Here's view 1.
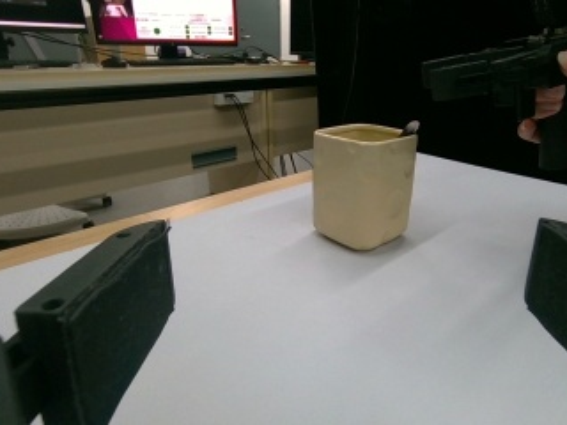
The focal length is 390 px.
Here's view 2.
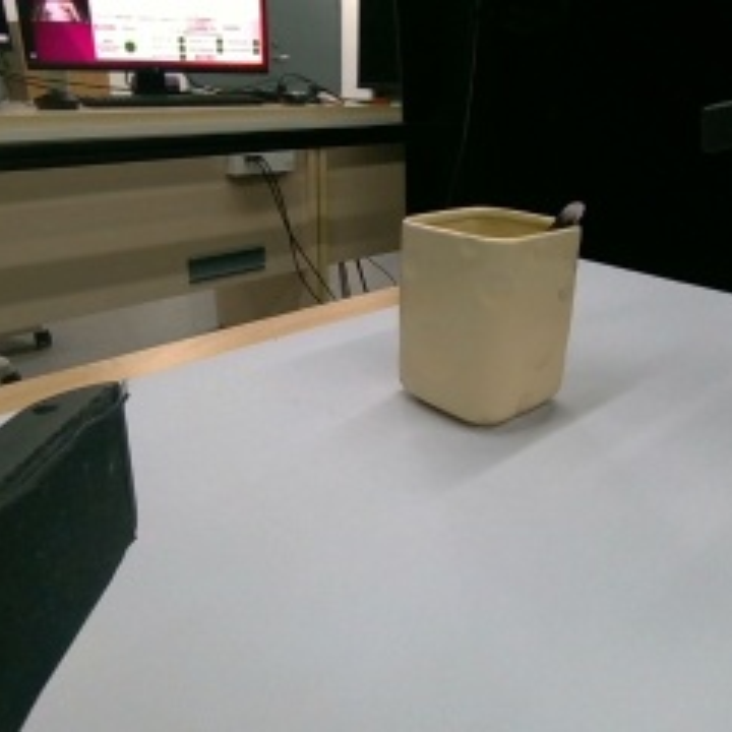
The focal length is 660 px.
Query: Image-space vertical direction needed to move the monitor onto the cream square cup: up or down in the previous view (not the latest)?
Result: Down
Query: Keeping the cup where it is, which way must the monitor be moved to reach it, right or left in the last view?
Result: Right
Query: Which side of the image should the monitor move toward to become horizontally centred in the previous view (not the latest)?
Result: Right
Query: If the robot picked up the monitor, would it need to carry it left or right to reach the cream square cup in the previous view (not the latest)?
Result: Right
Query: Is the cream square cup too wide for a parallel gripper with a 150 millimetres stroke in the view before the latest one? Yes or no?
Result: No
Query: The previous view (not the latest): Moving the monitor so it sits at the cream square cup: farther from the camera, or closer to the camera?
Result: Closer
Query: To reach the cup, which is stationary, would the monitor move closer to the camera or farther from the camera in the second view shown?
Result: Closer
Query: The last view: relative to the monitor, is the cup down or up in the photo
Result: Down
